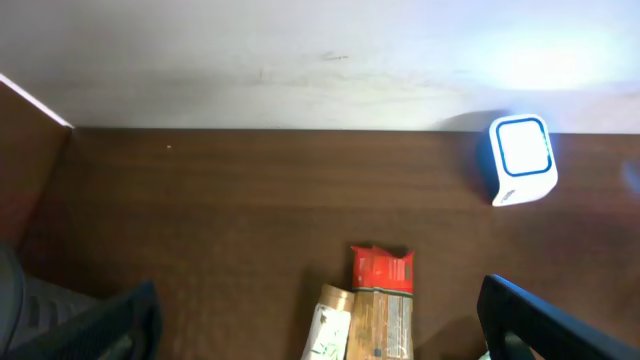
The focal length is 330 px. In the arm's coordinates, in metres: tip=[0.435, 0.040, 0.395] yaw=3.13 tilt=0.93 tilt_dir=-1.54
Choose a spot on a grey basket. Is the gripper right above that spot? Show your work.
Grey basket: at (38, 304)
Spot straight below the gripper: (332, 336)
Offset right in the image ≈ -0.239 m
Offset up in the image ≈ 0.014 m
Image right, in the arm's axes = (cos(yaw), sin(yaw)) = (cos(3.13), sin(3.13)) = (-1.000, 0.012)
Image up, in the arm's axes = (-sin(yaw), cos(yaw)) = (-0.012, -1.000)
Move = offset right × image right + offset up × image up = -0.239 × (-1.000, 0.012) + 0.014 × (-0.012, -1.000) = (0.239, -0.017) m
Target = tip + move = (0.435, 0.040) + (0.239, -0.017) = (0.674, 0.023) m
Length of the move = √(0.239² + (-0.017)²) = 0.240 m
Lined up (within 0.02 m)? 0.240 ≥ 0.02, so no
